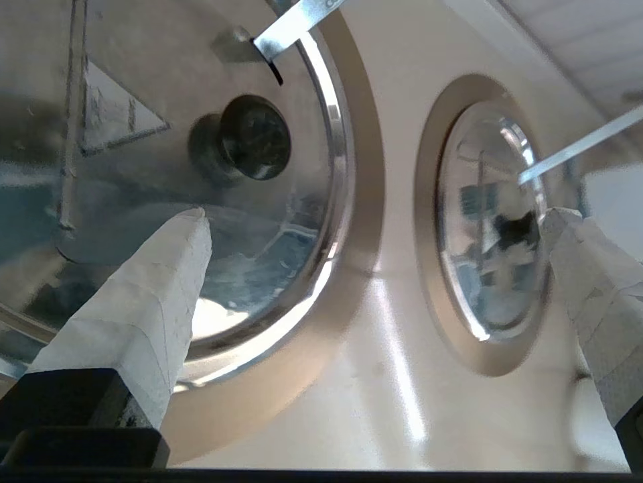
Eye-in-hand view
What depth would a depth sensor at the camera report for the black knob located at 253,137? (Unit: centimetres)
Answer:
23.9 cm
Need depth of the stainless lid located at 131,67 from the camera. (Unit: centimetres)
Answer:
20.6 cm
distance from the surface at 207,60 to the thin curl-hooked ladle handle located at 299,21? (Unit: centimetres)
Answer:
5.4 cm
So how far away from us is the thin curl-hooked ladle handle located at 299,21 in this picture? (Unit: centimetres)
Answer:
23.9 cm
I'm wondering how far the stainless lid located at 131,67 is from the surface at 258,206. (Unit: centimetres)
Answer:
9.2 cm
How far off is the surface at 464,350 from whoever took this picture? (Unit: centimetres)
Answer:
38.7 cm
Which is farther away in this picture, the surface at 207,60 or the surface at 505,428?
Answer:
the surface at 505,428
